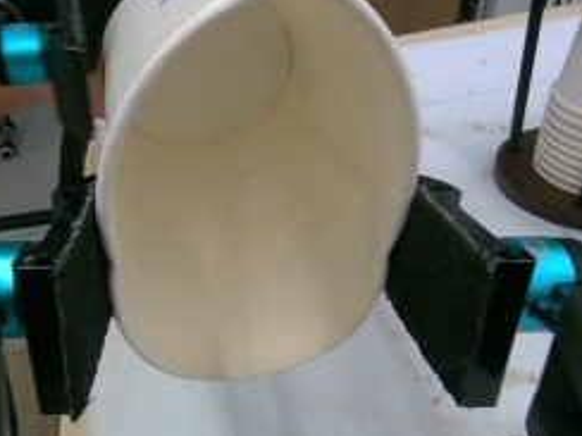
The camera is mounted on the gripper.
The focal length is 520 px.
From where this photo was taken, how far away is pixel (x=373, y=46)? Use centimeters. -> Roughly 9.1cm
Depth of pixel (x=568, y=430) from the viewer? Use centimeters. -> Roughly 7.7cm
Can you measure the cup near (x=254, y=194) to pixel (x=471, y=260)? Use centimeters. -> Roughly 7.5cm
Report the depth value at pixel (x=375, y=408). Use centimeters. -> Roughly 21.4cm
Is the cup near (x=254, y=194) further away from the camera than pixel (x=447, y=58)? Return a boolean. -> False
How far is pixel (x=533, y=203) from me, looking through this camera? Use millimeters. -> Roughly 313mm
